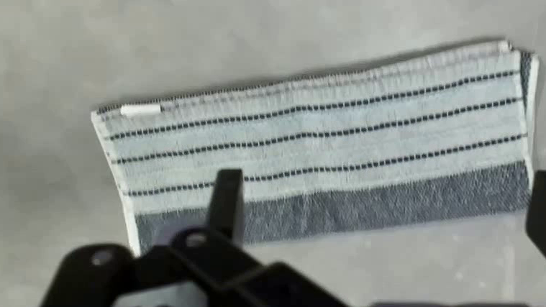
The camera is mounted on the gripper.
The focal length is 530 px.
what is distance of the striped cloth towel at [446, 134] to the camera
Somewhere near 50.6 cm.
